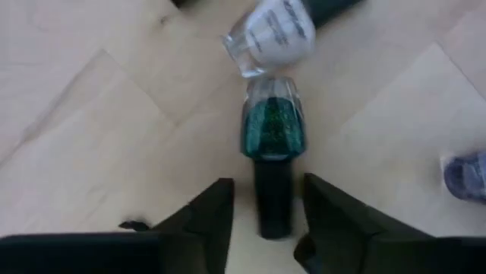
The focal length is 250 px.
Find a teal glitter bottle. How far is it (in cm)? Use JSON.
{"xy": [274, 143], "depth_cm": 8.8}
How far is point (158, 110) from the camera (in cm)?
10.1
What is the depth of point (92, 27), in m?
0.097
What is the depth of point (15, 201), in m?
0.110
